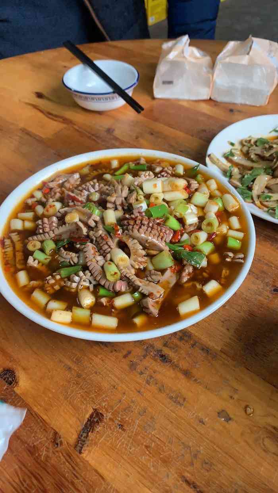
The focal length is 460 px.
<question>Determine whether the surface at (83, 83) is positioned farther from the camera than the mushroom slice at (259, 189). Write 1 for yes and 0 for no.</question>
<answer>1</answer>
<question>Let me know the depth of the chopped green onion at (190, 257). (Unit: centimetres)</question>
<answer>49.9 centimetres</answer>
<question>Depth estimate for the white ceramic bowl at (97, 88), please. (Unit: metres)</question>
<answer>0.773 metres</answer>
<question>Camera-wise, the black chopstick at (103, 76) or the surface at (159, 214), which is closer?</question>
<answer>The surface at (159, 214)</answer>
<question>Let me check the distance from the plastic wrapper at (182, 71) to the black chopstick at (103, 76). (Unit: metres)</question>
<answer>0.127 metres</answer>
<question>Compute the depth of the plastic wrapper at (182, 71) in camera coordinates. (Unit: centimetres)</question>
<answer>72.7 centimetres</answer>
